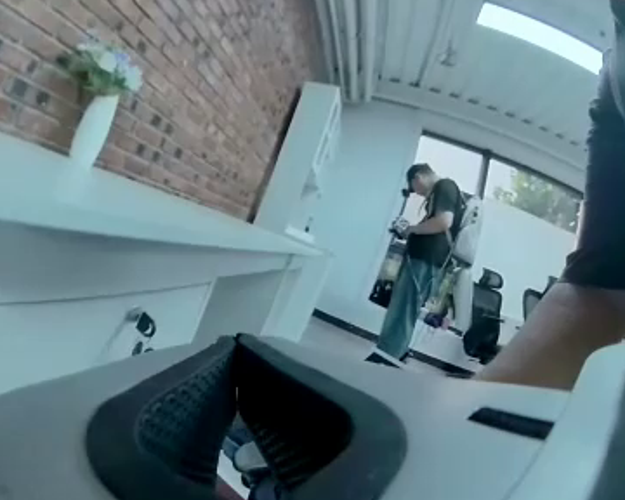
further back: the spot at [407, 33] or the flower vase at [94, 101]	spot at [407, 33]
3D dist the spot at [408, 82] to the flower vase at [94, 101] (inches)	132.5
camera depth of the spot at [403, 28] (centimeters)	201.2
